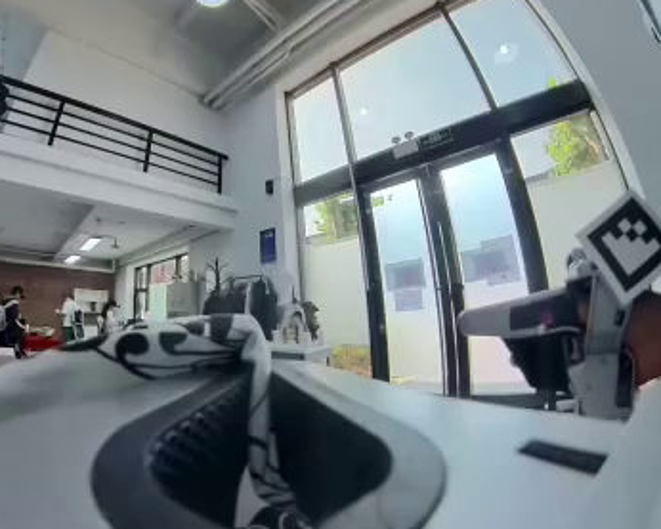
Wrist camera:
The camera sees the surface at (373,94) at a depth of 3.44 m.
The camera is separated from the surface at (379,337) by 3.16 m.
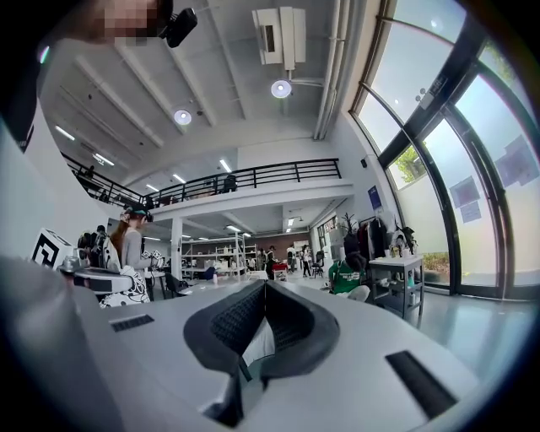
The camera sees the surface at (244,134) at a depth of 4.26 m.
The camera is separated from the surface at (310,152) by 3.87 m.
